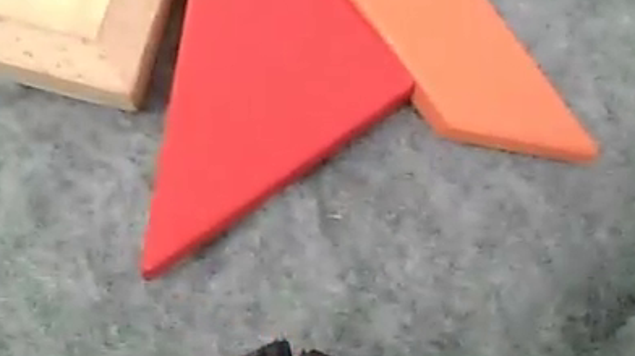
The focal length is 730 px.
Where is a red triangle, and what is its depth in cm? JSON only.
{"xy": [284, 73], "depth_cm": 14.9}
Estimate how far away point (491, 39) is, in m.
0.160
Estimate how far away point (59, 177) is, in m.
0.148
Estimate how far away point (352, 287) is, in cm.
15.3
